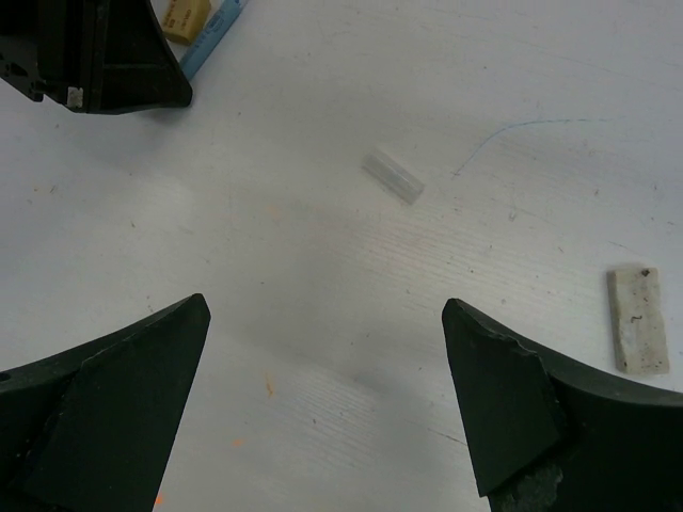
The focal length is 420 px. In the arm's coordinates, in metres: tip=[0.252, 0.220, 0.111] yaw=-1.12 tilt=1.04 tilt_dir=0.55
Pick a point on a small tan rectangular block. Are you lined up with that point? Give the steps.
Small tan rectangular block: pixel (641, 351)
Spot straight below the gripper: (357, 315)
Gap right in the image ~ 0.147 m
Gap up in the image ~ -0.018 m
Image right, in the arm's axes = (cos(yaw), sin(yaw)) = (cos(-1.12), sin(-1.12)) = (0.436, -0.900)
Image up, in the arm's axes = (-sin(yaw), cos(yaw)) = (0.900, 0.436)
Move = gap right * image right + gap up * image up = 0.147 * (0.436, -0.900) + (-0.018) * (0.900, 0.436) = (0.048, -0.140) m
New position = tip + move = (0.252, 0.220) + (0.048, -0.140) = (0.300, 0.080) m
Distance to move = sqrt(0.048**2 + (-0.140)**2) = 0.148 m
Lined up (within 0.02 m)? 0.148 >= 0.02, so no
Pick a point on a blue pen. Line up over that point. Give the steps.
Blue pen: pixel (207, 45)
Spot straight below the gripper: (357, 315)
Gap right in the image ~ -0.097 m
Gap up in the image ~ 0.174 m
Image right, in the arm's axes = (cos(yaw), sin(yaw)) = (cos(-1.12), sin(-1.12)) = (0.436, -0.900)
Image up, in the arm's axes = (-sin(yaw), cos(yaw)) = (0.900, 0.436)
Move = gap right * image right + gap up * image up = -0.097 * (0.436, -0.900) + 0.174 * (0.900, 0.436) = (0.114, 0.163) m
New position = tip + move = (0.252, 0.220) + (0.114, 0.163) = (0.366, 0.383) m
Distance to move = sqrt(0.114**2 + 0.163**2) = 0.199 m
Lined up before moving (within 0.02 m)? 0.199 >= 0.02, so no
